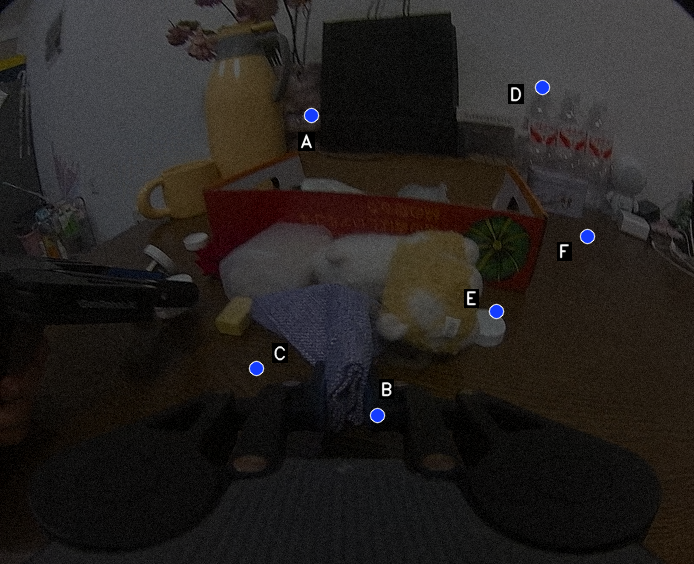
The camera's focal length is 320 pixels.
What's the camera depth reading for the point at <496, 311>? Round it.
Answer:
23 cm
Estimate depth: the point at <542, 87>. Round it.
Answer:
42 cm
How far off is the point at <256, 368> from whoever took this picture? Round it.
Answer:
19 cm
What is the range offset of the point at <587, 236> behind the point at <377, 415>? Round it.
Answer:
28 cm
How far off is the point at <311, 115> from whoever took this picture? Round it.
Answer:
56 cm
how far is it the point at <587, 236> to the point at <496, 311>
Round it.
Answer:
28 cm
